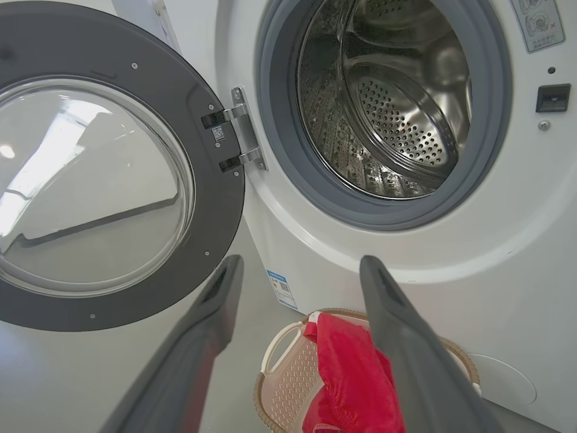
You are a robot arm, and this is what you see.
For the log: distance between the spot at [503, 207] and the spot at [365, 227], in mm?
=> Around 177 millimeters
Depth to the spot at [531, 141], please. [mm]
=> Around 240 millimeters
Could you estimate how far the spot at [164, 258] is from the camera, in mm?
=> Around 447 millimeters
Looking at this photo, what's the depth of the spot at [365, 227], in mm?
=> Around 424 millimeters
